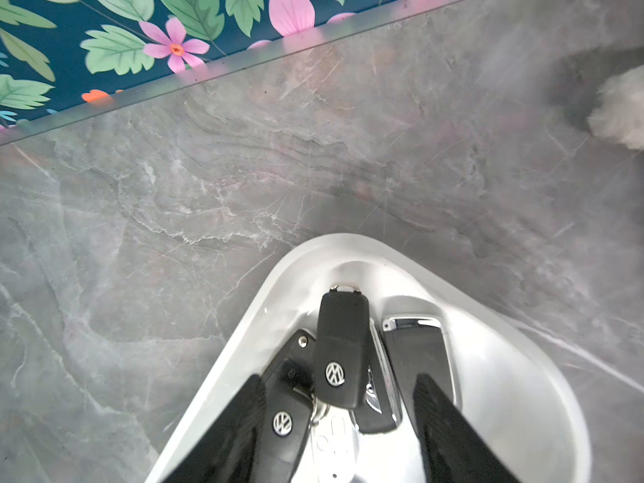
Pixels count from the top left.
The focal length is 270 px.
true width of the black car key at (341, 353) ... 3 centimetres.
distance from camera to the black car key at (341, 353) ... 17 centimetres.
